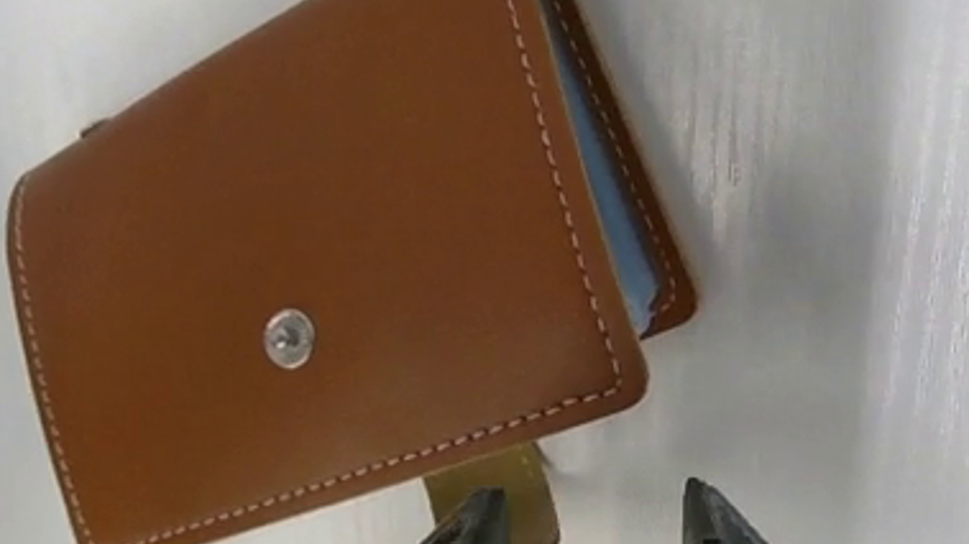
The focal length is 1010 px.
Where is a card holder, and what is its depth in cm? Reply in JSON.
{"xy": [361, 259], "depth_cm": 15.1}
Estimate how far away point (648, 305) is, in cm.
16.1
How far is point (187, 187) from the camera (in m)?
0.16
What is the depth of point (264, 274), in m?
0.16
